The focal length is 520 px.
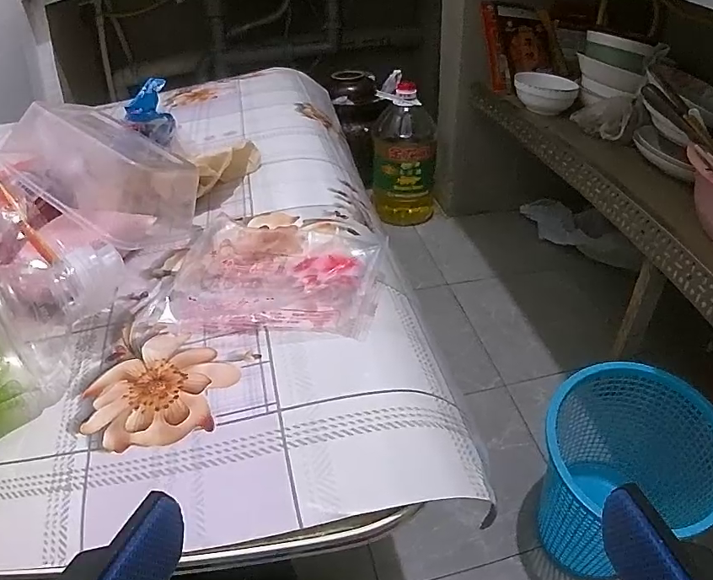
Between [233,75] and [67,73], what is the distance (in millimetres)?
507

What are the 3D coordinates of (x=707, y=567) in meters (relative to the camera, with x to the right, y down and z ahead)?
(0.060, 0.046, 0.064)

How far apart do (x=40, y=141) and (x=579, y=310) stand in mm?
994

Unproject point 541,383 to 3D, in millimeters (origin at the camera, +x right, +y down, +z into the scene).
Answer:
(325, 159, 858)

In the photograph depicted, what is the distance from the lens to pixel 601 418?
633mm

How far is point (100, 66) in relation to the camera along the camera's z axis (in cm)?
143.1

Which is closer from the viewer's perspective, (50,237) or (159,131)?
(50,237)

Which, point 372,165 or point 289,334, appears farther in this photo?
point 372,165

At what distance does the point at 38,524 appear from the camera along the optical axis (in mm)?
186

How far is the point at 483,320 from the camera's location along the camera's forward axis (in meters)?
0.994

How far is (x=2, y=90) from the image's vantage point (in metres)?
0.863

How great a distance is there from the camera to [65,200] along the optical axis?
11.81 inches

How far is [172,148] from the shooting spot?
1.337 ft

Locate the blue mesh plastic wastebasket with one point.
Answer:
(639, 451)

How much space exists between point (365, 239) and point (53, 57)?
46.29 inches

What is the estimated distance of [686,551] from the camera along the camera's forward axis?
70 mm

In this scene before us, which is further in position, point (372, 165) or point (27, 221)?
point (372, 165)

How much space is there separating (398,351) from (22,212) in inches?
10.07
